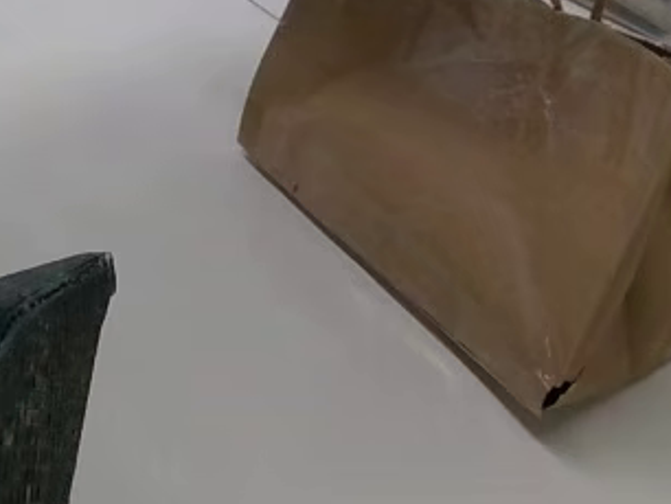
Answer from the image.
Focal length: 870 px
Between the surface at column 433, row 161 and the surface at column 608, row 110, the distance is seven centimetres.
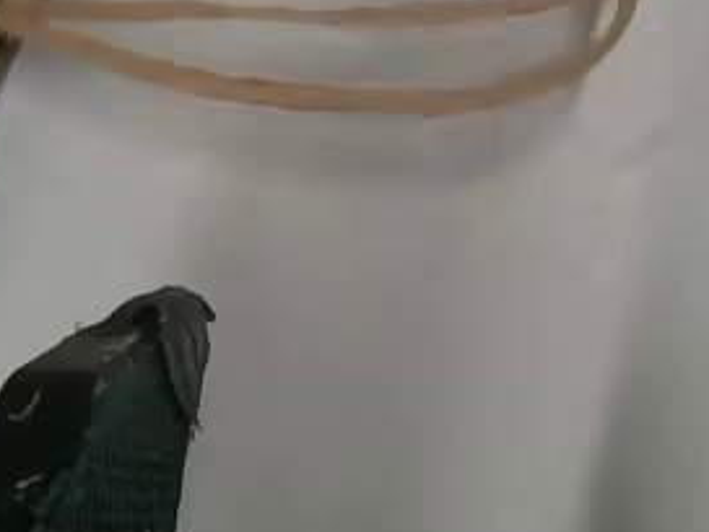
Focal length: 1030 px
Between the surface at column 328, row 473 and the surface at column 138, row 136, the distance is six centimetres.
